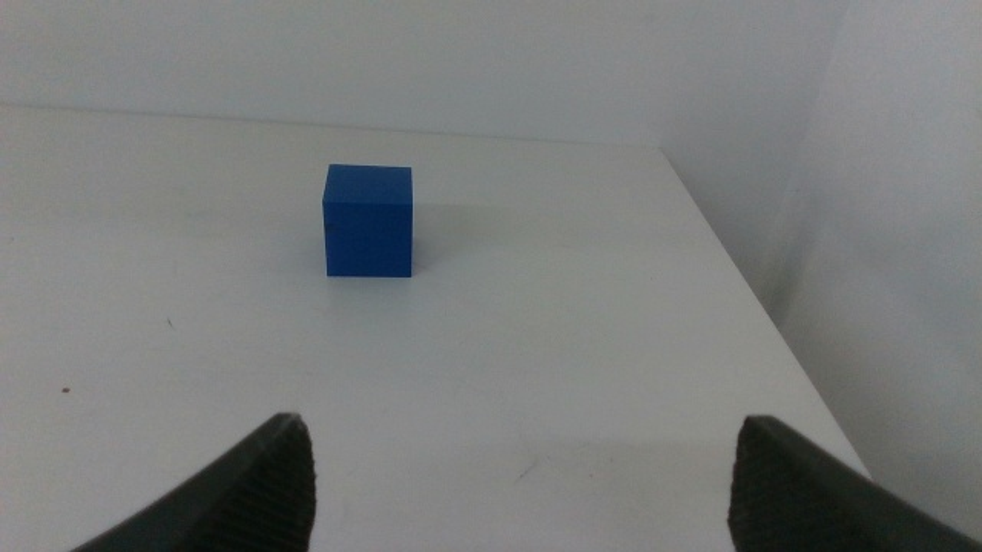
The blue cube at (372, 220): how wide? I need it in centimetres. roughly 5.1 centimetres
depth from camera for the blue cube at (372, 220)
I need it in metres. roughly 0.409 metres
